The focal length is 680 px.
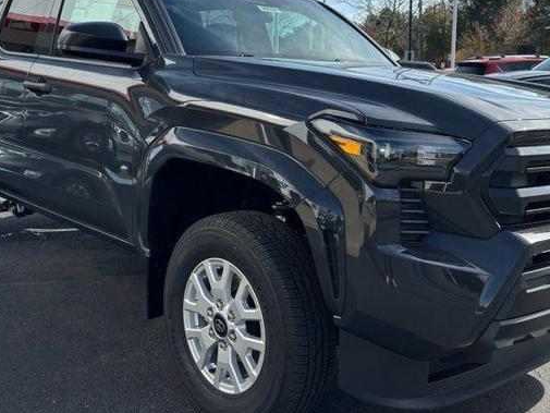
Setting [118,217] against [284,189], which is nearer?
[284,189]

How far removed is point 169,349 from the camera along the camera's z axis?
3318mm

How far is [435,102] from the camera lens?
236 cm

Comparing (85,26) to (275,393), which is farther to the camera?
(85,26)

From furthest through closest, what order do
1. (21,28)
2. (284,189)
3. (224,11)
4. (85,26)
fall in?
(21,28)
(224,11)
(85,26)
(284,189)

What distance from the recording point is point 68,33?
308 cm

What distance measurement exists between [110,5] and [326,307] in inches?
81.4

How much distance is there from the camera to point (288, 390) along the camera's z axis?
2.48 m

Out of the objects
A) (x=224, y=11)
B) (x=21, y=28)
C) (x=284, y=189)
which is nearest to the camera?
(x=284, y=189)

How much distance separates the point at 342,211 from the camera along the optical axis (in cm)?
227

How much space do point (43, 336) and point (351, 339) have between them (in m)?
2.02

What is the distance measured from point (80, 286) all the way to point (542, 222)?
3.08 meters

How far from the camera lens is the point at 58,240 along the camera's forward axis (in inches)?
219

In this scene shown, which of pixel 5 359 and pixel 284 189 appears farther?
pixel 5 359

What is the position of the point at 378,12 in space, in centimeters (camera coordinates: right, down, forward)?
(507, -949, 3261)

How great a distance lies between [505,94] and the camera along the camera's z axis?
276 cm

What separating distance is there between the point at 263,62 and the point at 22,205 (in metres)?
2.15

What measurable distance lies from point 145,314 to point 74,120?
1221mm

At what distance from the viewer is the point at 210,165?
8.93 ft

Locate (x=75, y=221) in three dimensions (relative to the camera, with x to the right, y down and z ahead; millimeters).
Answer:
(-1075, 77, 3729)

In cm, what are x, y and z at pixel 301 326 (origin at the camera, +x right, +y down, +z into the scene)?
(9, 41, 242)

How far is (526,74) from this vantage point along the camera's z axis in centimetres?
1051

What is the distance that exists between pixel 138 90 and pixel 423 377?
176 centimetres
